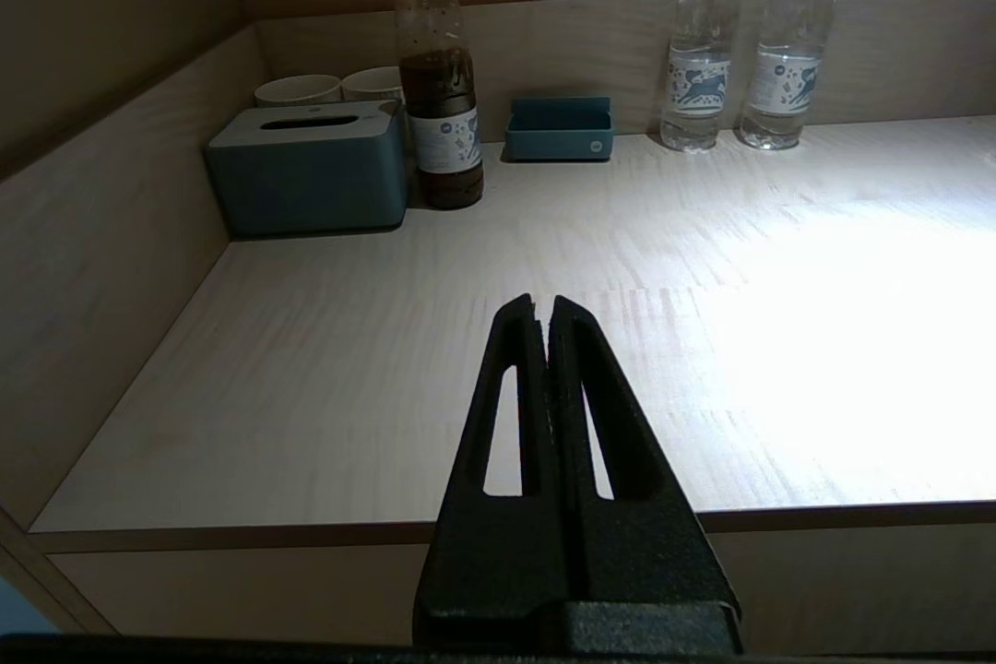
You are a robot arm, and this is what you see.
the tissue box seen at (304, 160), width
Give it in m. Round it. Answer in a sentence.

Measured across, the tissue box seen at (304, 160) comes to 0.17 m.

Does the white tag seen at (444, 136) have a width larger than 0.034 m?

Yes

Compute the norm of the vector from the white tag seen at (444, 136) to the tissue box seen at (304, 160). Give it in m. Round it. Answer in a sentence.

Going straight from the white tag seen at (444, 136) to the tissue box seen at (304, 160) covers 0.12 m.

